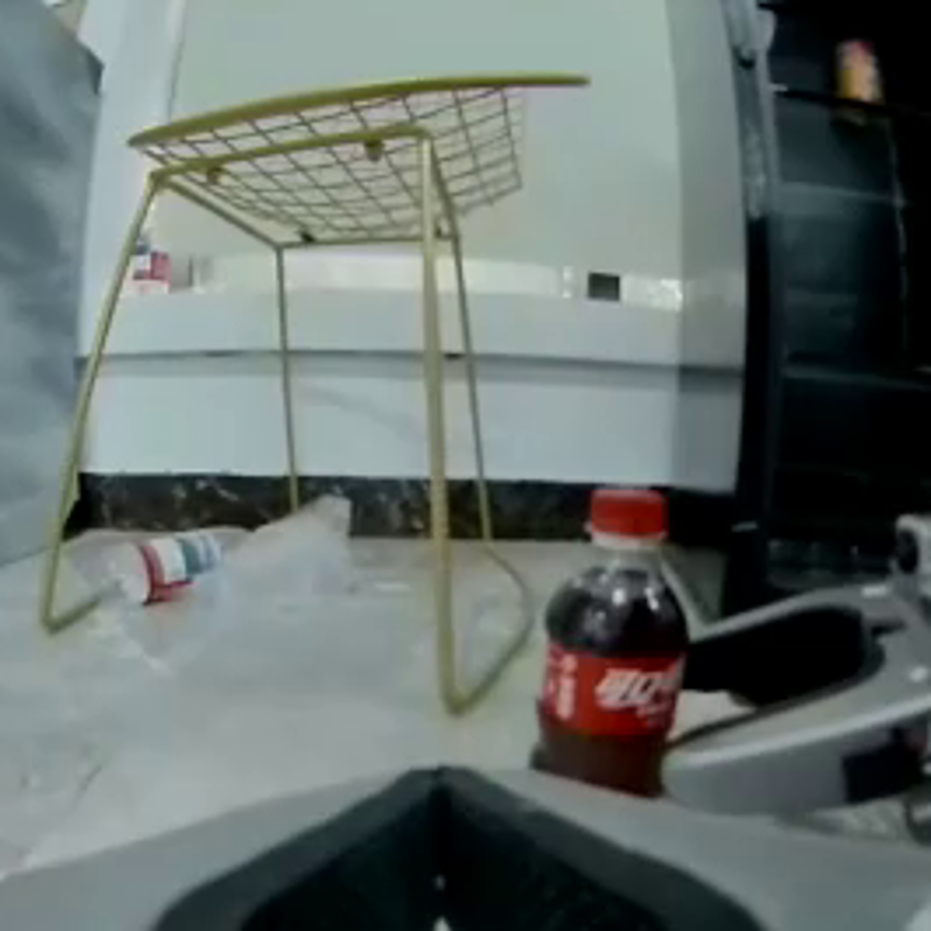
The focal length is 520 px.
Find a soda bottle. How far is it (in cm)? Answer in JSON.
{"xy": [617, 628], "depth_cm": 18.9}
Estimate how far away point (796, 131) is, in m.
0.52
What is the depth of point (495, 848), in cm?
7.8
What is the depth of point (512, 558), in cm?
71.6
